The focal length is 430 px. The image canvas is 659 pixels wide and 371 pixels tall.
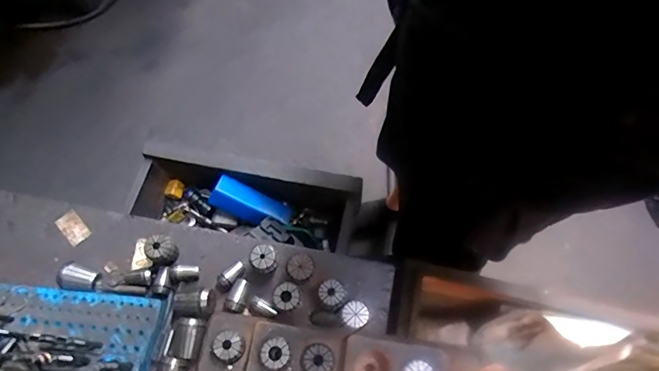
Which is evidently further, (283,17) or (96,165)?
(283,17)

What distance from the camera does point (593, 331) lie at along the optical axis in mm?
588

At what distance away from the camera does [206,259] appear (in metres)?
0.51

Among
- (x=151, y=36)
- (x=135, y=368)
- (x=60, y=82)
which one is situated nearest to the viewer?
(x=135, y=368)

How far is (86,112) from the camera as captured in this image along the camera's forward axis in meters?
1.45

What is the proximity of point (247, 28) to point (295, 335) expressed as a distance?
1.50 m

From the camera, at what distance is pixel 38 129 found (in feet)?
4.48

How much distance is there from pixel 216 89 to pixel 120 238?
114.2cm

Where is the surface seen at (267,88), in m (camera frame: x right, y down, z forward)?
(-0.240, -0.380, 1.681)

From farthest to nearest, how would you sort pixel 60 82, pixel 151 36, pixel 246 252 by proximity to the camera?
1. pixel 151 36
2. pixel 60 82
3. pixel 246 252

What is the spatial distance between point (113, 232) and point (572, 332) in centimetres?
62.1

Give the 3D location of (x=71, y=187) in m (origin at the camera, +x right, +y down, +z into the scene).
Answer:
(-0.851, 0.005, 1.424)

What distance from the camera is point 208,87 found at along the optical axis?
156.5cm

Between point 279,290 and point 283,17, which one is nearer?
point 279,290

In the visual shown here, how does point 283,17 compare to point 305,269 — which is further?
point 283,17

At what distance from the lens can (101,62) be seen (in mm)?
1481

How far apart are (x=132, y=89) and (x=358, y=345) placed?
54.30 inches

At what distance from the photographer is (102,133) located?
4.901 ft

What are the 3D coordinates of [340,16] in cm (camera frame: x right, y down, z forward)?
(4.6, -70.5, 180.1)

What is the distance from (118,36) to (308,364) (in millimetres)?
1498

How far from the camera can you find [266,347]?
1.376 ft

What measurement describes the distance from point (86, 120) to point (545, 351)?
4.861 feet

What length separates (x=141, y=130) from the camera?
1468 millimetres
